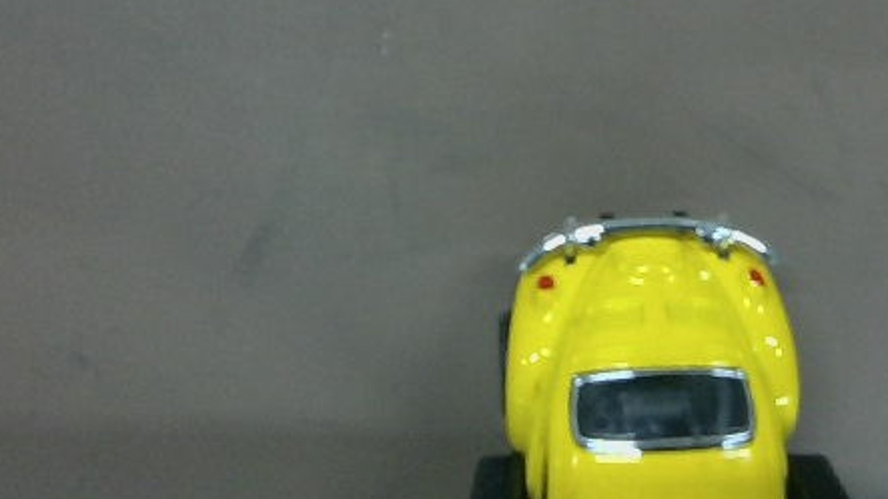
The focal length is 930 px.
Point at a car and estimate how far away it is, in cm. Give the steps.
Location: (648, 359)
Opposite edges: (510, 434), (788, 434)
Size in pixels = 788 - 510 = 278 px
Physical size ≈ 4.3 cm
Depth = focal length · physical size / size in pixels = 930 · 4.3 / 278 = 14.4 cm
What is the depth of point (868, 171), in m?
0.166
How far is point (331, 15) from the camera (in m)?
0.157
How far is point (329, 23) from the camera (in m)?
0.158
